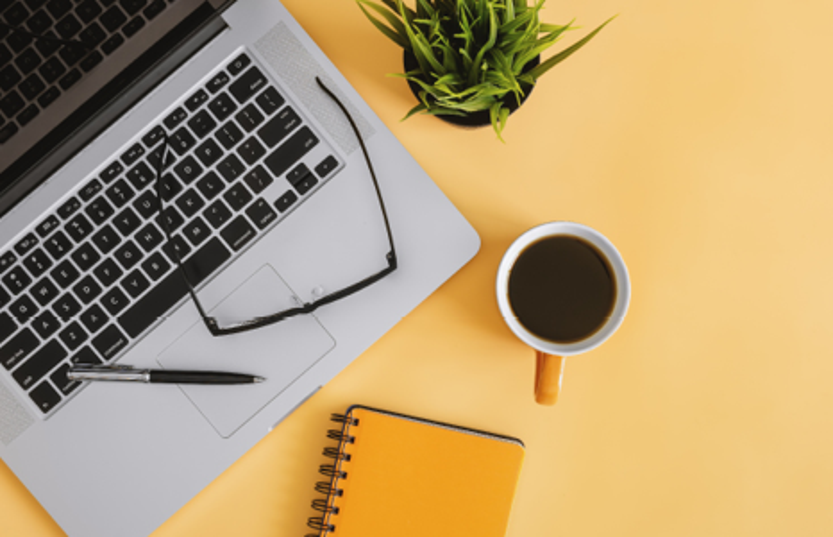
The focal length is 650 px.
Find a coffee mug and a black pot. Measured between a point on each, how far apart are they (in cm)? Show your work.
Coffee mug: pixel (555, 348), depth ≈ 42.4 cm
Black pot: pixel (478, 115), depth ≈ 44.8 cm
Offset across the image ≈ 16.5 cm
Depth offset = 44.8 − 42.4 = 2.4 cm
Straight-line distance = √(offset across the image² + depth offset²) = √(16.5² + 2.4²) = 16.7 cm
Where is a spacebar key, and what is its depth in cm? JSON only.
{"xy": [174, 289], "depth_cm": 45.0}
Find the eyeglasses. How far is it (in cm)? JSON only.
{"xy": [304, 305], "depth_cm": 44.3}
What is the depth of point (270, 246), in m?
0.455
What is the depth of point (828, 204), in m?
0.488
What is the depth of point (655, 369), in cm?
48.5
